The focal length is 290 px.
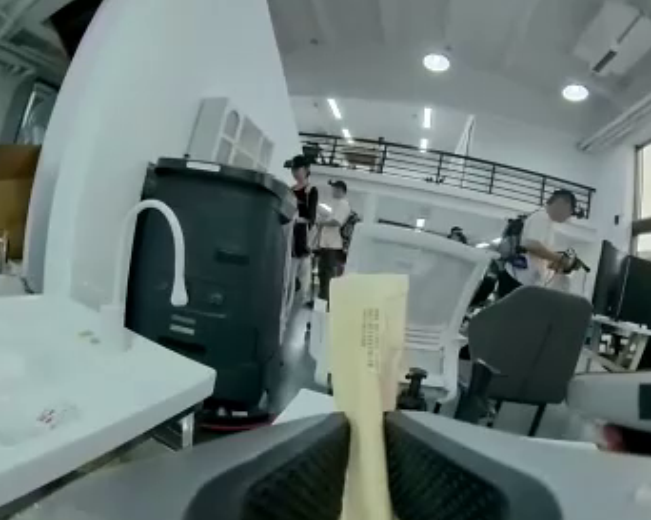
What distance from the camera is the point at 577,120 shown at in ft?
14.258

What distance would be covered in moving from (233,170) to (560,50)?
605.1 centimetres

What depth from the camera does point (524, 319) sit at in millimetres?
743

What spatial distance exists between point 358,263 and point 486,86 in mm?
6152

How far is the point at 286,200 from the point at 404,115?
565.9 cm

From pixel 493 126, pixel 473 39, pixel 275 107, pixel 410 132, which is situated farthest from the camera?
pixel 410 132

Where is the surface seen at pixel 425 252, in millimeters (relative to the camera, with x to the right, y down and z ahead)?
(291, -23, 805)

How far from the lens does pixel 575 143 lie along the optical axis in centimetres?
453.8

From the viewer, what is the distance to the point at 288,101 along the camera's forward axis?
357.1cm

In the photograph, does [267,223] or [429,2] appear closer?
[267,223]

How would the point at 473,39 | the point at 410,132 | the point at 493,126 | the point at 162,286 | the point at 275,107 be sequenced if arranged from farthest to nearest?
the point at 410,132 > the point at 493,126 > the point at 473,39 > the point at 275,107 > the point at 162,286

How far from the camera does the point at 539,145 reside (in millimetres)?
4772

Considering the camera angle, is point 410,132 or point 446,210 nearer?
point 446,210

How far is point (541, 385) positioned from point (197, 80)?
2859mm

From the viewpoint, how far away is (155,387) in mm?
466

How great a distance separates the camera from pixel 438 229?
521.9cm

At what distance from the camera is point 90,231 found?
0.809 m

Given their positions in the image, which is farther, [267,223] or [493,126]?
[493,126]

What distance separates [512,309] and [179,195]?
1.202m

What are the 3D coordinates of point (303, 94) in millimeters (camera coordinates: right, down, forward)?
(-524, -3601, 5768)

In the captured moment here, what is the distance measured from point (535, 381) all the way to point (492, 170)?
5416 millimetres

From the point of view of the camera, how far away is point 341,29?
5001 millimetres

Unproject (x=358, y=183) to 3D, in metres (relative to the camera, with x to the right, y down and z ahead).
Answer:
(0.635, -1.485, 5.442)
